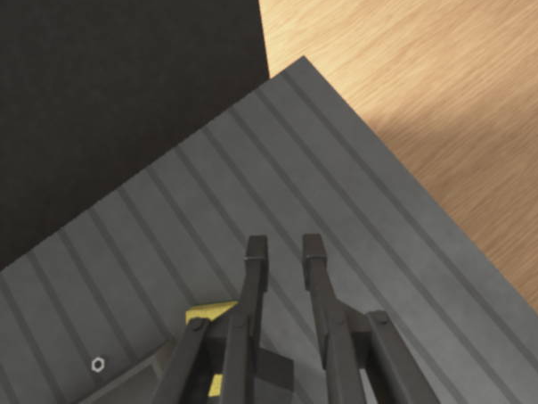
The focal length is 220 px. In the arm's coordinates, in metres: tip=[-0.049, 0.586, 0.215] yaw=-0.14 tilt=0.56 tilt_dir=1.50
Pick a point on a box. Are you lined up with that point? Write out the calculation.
Box: pixel (273, 379)
Going straight down, the gripper lands at: (289, 235)
Gap right in the picture ≈ -0.021 m
Gap up in the picture ≈ -0.157 m
Picture right, in the arm's axes = (cos(yaw), sin(yaw)) = (cos(-0.14), sin(-0.14)) = (0.990, -0.140)
Picture up, in the arm's axes = (-sin(yaw), cos(yaw)) = (0.140, 0.990)
Move = gap right × picture right + gap up × picture up = -0.021 × (0.990, -0.140) + (-0.157) × (0.140, 0.990) = (-0.043, -0.152) m
Goal = tip + move = (-0.049, 0.586) + (-0.043, -0.152) = (-0.092, 0.434) m
Distance to move = √((-0.043)² + (-0.152)²) = 0.158 m
Lined up (within 0.02 m)? 0.158 ≥ 0.02, so no
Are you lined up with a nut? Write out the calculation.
Nut: pixel (97, 364)
Going straight down, the gripper lands at: (289, 235)
Gap right in the picture ≈ -0.268 m
Gap up in the picture ≈ -0.166 m
Picture right, in the arm's axes = (cos(yaw), sin(yaw)) = (cos(-0.14), sin(-0.14)) = (0.990, -0.140)
Picture up, in the arm's axes = (-sin(yaw), cos(yaw)) = (0.140, 0.990)
Move = gap right × picture right + gap up × picture up = -0.268 × (0.990, -0.140) + (-0.166) × (0.140, 0.990) = (-0.289, -0.127) m
Goal = tip + move = (-0.049, 0.586) + (-0.289, -0.127) = (-0.338, 0.459) m
Distance to move = √((-0.289)² + (-0.127)²) = 0.316 m
Lined up (within 0.02 m)? 0.316 ≥ 0.02, so no
